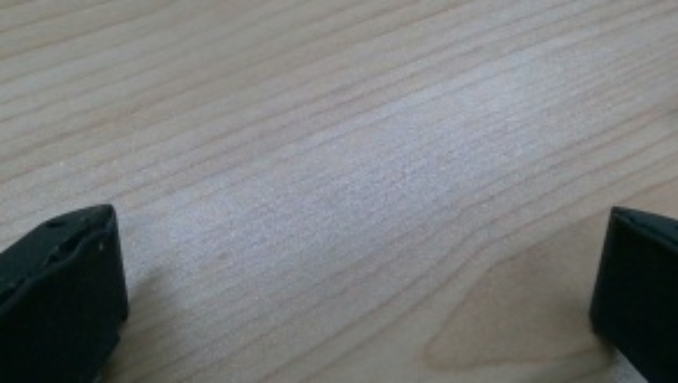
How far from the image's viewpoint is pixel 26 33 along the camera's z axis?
0.417 ft

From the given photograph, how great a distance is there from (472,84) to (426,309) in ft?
0.191

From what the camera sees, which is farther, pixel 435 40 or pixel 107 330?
pixel 435 40

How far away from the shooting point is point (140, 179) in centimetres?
10.9

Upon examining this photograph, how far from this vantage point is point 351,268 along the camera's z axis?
0.337 ft

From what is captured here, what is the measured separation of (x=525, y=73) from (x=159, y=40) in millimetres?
93

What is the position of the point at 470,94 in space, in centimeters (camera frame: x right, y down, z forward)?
(3.2, -2.4, 12.5)

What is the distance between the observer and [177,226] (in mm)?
105

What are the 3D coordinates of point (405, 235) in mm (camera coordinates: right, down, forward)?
(14, 9, 106)

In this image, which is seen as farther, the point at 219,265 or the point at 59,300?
the point at 219,265

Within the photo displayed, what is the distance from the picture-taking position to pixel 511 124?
121 mm

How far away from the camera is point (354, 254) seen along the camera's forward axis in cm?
10.4

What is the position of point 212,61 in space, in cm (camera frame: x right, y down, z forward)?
(-3.2, -3.3, 12.6)

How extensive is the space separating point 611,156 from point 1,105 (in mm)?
144

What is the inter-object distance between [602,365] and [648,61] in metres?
0.080

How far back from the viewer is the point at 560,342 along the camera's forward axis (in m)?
0.098

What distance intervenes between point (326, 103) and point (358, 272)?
4.3cm

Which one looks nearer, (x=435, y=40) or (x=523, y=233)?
(x=523, y=233)

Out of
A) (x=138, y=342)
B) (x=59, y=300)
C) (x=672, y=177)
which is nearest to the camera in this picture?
(x=59, y=300)

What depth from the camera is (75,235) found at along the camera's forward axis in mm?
71

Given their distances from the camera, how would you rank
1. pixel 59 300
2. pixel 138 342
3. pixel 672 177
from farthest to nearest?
pixel 672 177 > pixel 138 342 > pixel 59 300

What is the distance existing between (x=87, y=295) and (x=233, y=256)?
0.112ft

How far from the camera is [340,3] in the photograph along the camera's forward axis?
13.7 cm
